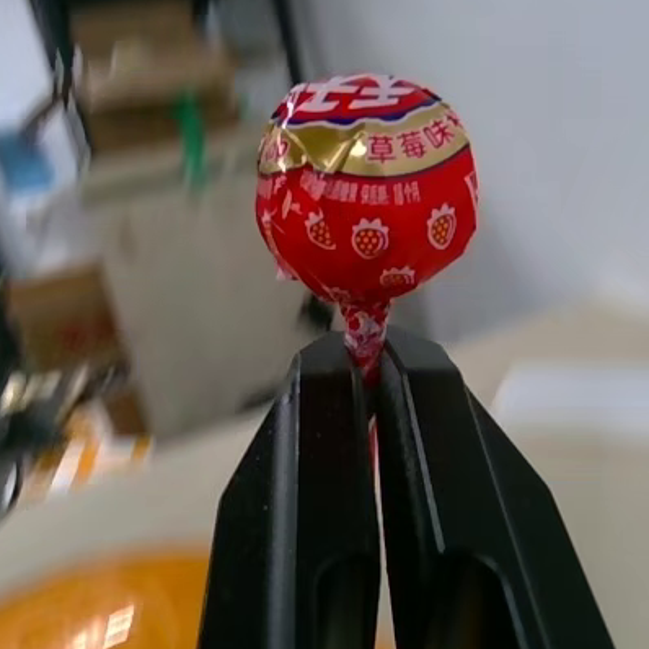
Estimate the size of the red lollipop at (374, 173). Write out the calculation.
Real size: about 3.0 cm
Edge pixels: (291, 278), (437, 96)
Size in pixels = sqrt((437 - 291)^2 + (278 - 96)^2) = 233 px
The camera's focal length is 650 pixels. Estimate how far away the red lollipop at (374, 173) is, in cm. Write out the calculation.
Depth = focal length * real size / size in pixels = 650 * 3.0 / 233 = 8.4 cm
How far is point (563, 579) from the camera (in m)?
0.06
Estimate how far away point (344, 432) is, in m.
0.07
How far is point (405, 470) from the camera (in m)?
0.07
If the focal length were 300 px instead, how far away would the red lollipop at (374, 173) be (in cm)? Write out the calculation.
Depth = focal length * real size / size in pixels = 300 * 3.0 / 233 = 3.9 cm
